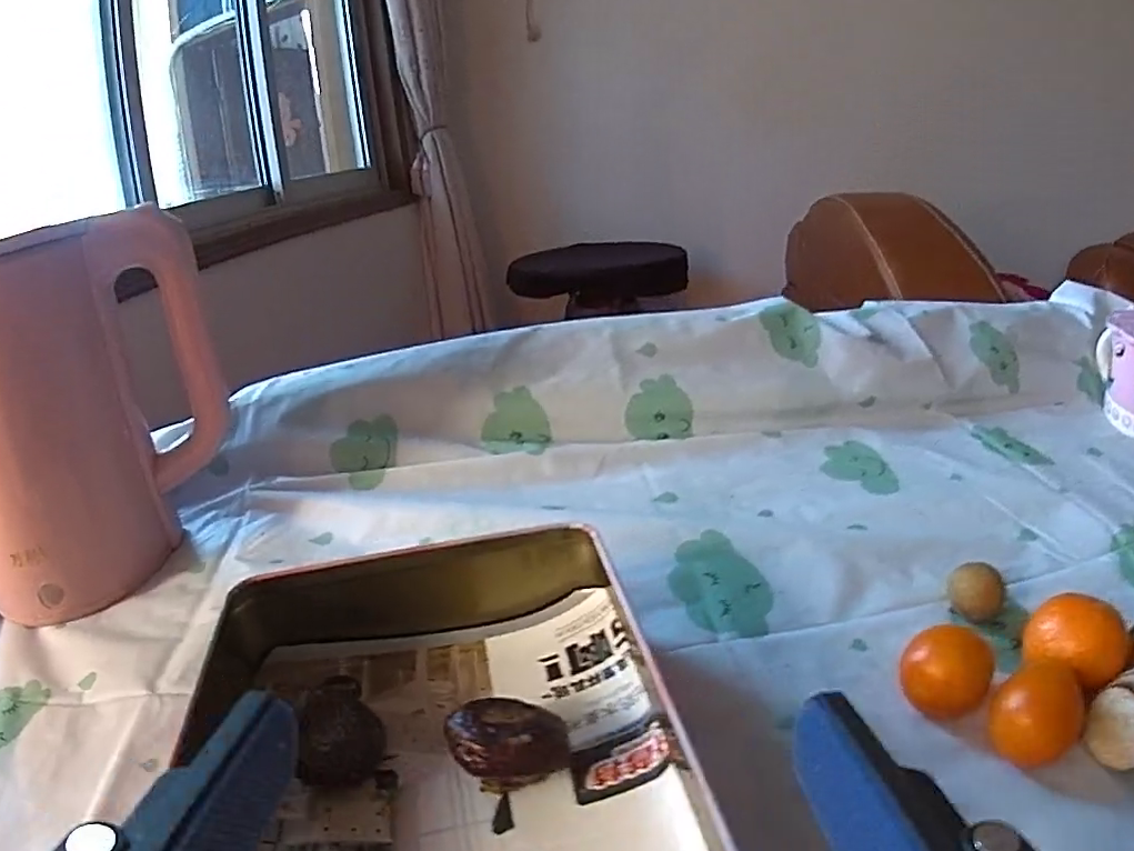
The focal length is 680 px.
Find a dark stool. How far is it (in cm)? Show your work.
Location: (601, 278)
Endpoints: (509, 286), (687, 270)
Span in pixels = sqrt((687 - 509)**2 + (286 - 270)**2) = 179 px
Physical span ~ 56.2 cm
Distance = focal length * physical span / span in pixels = 680 * 56.2 / 179 = 213.5 cm
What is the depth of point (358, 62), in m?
1.850
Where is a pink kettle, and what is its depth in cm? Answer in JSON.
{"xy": [58, 479], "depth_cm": 29.6}
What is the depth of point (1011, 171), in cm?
185.4
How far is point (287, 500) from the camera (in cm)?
39.0
